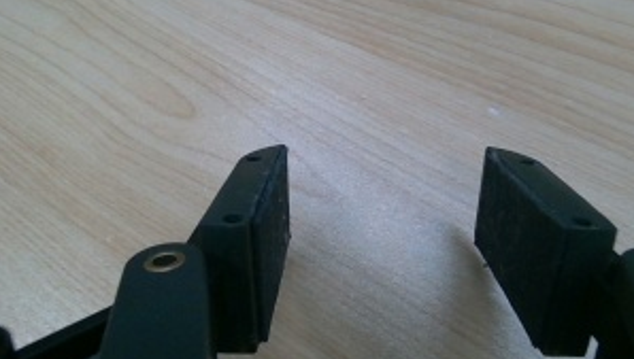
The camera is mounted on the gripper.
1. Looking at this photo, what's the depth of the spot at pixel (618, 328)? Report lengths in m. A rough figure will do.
~0.06 m.
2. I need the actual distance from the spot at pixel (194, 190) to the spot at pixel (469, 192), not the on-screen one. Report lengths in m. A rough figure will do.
~0.07 m.
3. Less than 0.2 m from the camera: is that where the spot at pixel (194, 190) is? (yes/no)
Yes.
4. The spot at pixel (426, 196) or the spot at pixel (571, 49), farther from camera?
The spot at pixel (571, 49).
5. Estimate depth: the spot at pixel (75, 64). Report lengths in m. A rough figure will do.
~0.15 m.
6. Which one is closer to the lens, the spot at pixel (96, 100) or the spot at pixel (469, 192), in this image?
The spot at pixel (469, 192).
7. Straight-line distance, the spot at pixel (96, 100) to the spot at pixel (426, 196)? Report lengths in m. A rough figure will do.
~0.10 m.
